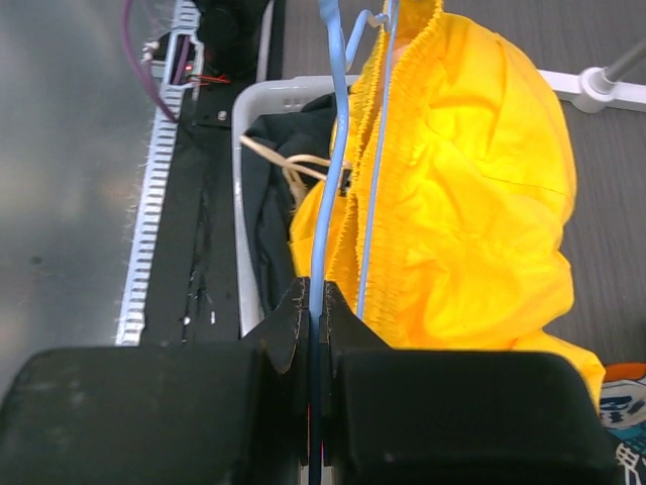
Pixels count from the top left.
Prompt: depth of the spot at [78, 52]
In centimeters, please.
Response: 50.2 cm

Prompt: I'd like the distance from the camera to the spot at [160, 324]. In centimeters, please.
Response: 42.0 cm

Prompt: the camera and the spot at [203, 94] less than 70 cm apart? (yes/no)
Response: Yes

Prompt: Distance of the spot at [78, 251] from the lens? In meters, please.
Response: 0.434 m

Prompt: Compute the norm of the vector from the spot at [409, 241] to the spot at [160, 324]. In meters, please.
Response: 0.278 m

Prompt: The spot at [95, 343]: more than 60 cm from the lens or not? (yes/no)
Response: No

